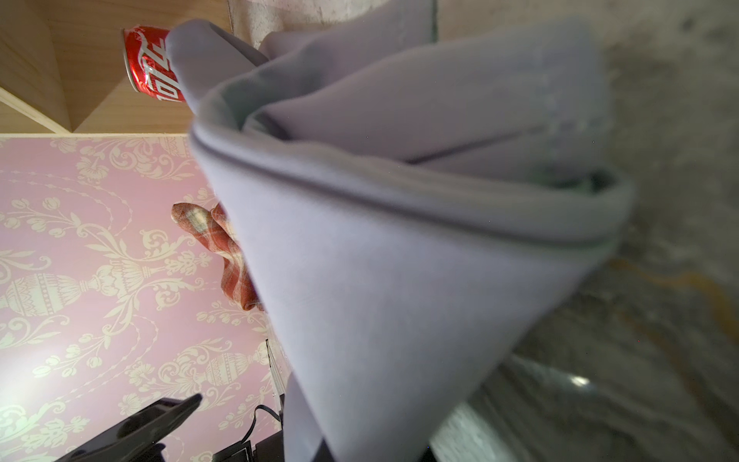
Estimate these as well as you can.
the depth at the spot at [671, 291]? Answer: Looks like 1.7 in.
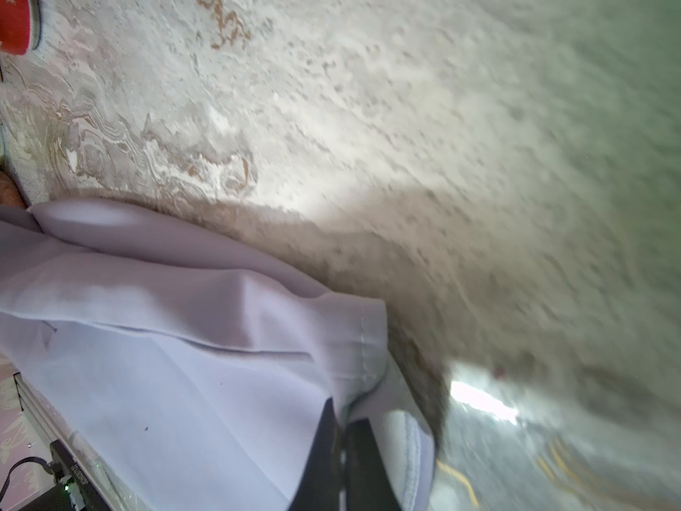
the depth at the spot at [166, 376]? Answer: Looks like 8.4 in.
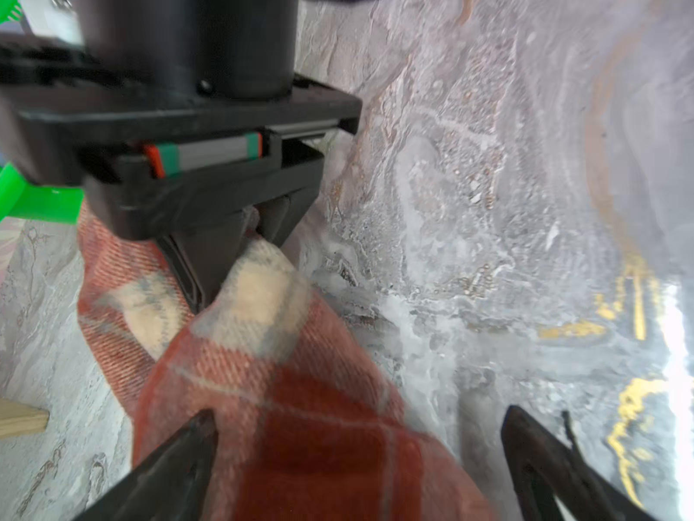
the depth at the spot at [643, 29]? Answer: Looks like 5.2 in.
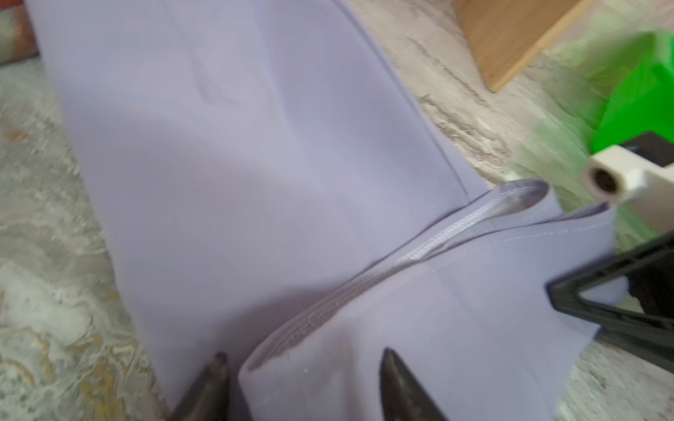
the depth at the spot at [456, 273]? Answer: Looks like 6.9 in.
